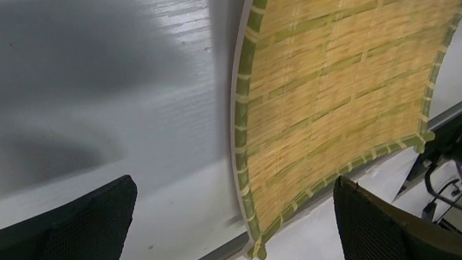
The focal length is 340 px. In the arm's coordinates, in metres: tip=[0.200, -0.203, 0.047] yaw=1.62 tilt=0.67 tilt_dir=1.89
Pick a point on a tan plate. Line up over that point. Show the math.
Tan plate: at (355, 14)
Spot straight below the gripper: (189, 136)
Error right in the picture ~ 0.108 m
Error up in the picture ~ 0.040 m
Picture right, in the arm's axes = (cos(yaw), sin(yaw)) = (cos(1.62), sin(1.62)) = (-0.049, 0.999)
Picture up, in the arm's axes = (-sin(yaw), cos(yaw)) = (-0.999, -0.049)
Move = error right * picture right + error up * picture up = 0.108 * (-0.049, 0.999) + 0.040 * (-0.999, -0.049) = (-0.045, 0.106) m
Target = tip + move = (0.200, -0.203) + (-0.045, 0.106) = (0.155, -0.097) m
Length of the move = sqrt((-0.045)**2 + 0.106**2) = 0.115 m
Lined up before the move (within 0.02 m)? 0.115 >= 0.02, so no
